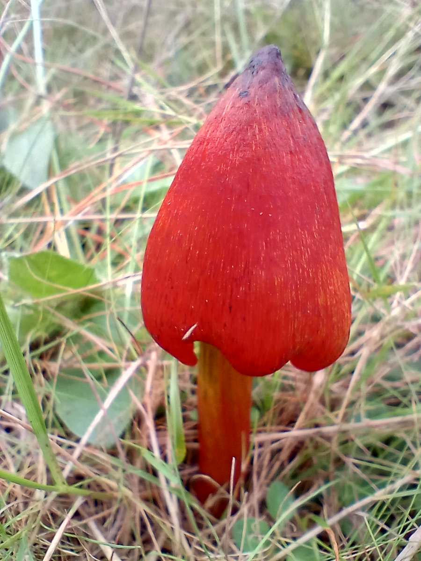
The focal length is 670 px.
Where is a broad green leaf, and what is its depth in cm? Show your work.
Pixel: (49, 274)
Edge pixels: (9, 270), (96, 278)
Size in pixels = sqrt((96 - 9)**2 + (278 - 270)**2) = 87 px
True size ~ 1.8 cm
Distance = focal length * true size / size in pixels = 670 * 1.8 / 87 = 13.9 cm
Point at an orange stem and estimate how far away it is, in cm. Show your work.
Pixel: (221, 418)
Edge pixels: (216, 348), (222, 484)
Size in pixels = sqrt((222 - 216)**2 + (484 - 348)**2) = 136 px
True size ~ 2.5 cm
Distance = focal length * true size / size in pixels = 670 * 2.5 / 136 = 12.3 cm
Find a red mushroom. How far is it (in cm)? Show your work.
Pixel: (249, 257)
Edge pixels: (222, 483), (269, 45)
Size in pixels = sqrt((269 - 222)**2 + (483 - 45)**2) = 441 px
True size ~ 6.5 cm
Distance = focal length * true size / size in pixels = 670 * 6.5 / 441 = 9.9 cm
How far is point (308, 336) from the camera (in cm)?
10.0
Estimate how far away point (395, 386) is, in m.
0.14
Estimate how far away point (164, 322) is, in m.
0.10
